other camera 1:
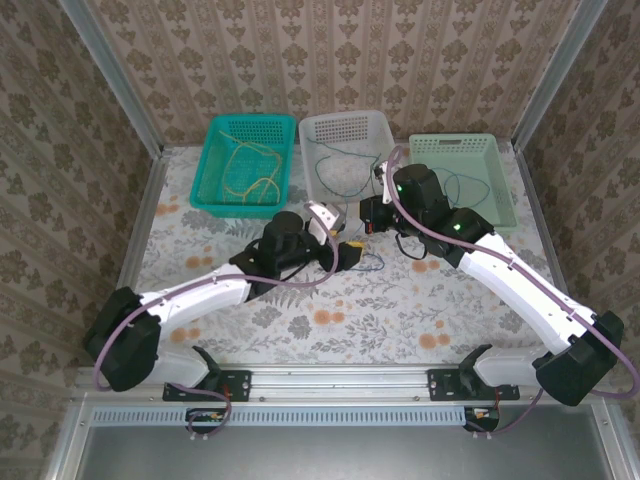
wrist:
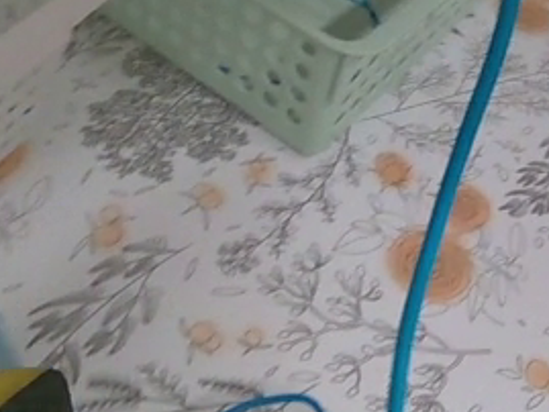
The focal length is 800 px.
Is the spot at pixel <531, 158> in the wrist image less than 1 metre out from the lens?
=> Yes.
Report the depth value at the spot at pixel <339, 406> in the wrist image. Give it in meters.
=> 0.315 metres, roughly.
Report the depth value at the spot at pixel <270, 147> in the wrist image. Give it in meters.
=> Roughly 0.389 metres from the viewpoint.
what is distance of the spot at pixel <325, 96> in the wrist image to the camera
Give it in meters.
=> 0.349 metres.
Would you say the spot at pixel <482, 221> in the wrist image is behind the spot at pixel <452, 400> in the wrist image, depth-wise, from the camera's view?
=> Yes.
